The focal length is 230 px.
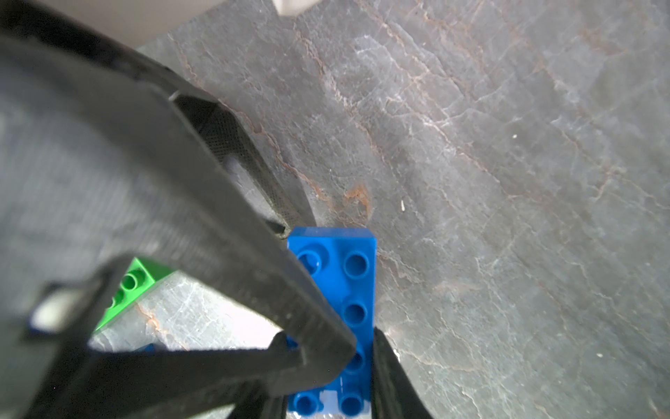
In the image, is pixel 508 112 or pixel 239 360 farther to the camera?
pixel 508 112

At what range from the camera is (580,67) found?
0.422 ft

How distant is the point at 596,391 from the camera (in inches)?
5.78

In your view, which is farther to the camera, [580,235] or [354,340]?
[580,235]

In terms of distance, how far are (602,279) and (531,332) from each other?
5.0 cm

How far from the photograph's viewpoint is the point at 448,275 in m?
0.142

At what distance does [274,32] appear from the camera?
13.0 centimetres

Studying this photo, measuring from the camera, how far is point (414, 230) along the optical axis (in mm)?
139

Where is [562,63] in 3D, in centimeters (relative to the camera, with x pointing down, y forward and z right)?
(-7.5, 12.9, 12.8)

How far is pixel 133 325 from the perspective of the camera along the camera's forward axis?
0.149 m

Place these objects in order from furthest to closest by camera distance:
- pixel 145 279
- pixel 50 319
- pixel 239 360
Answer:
pixel 145 279, pixel 239 360, pixel 50 319

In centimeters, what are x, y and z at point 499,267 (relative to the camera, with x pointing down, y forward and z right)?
(3.3, 14.0, 10.2)

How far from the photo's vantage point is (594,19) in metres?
0.126

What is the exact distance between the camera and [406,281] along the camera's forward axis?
0.142 metres

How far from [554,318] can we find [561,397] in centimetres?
4.9

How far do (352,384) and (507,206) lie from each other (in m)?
0.125

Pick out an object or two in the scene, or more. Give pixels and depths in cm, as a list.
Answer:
- blue oblong top brick (357, 290): 8.2 cm

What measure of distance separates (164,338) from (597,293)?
26.8 cm
